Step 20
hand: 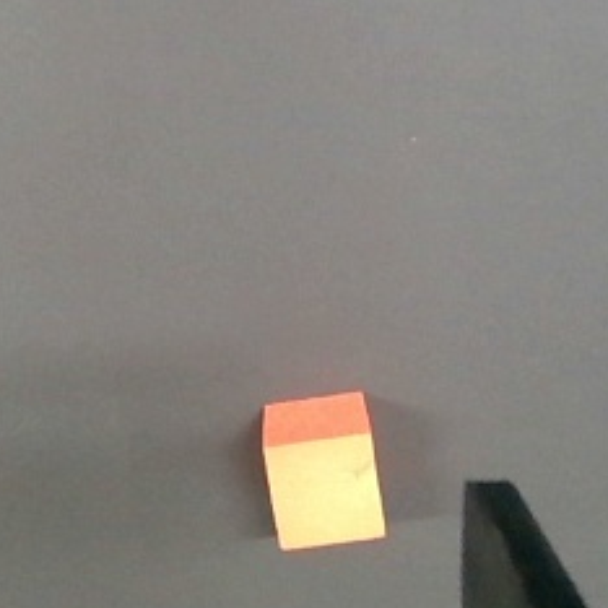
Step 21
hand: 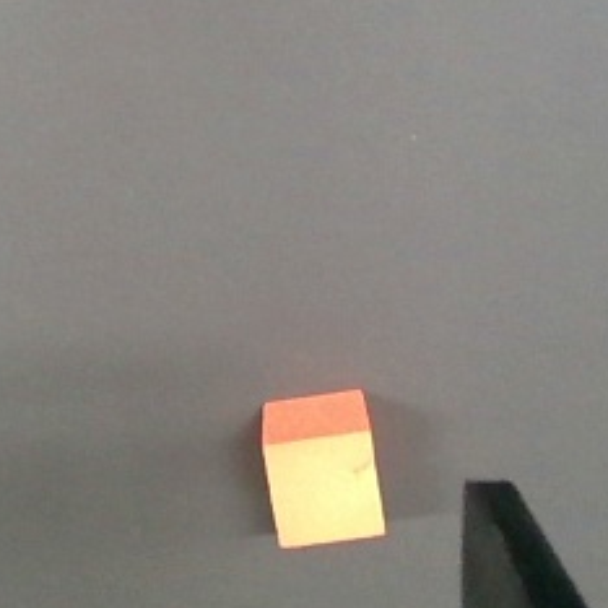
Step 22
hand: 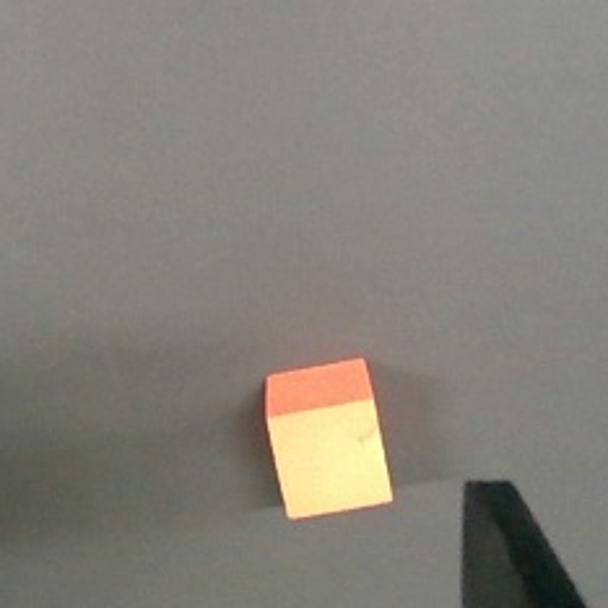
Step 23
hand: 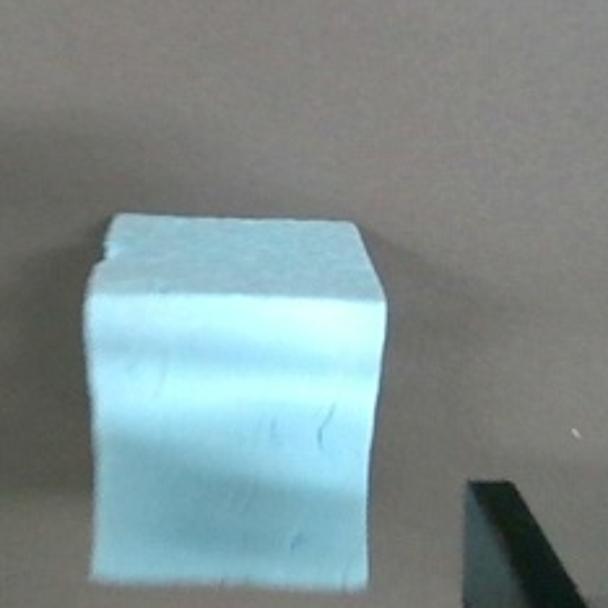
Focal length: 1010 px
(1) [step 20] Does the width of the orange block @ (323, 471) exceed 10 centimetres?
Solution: no
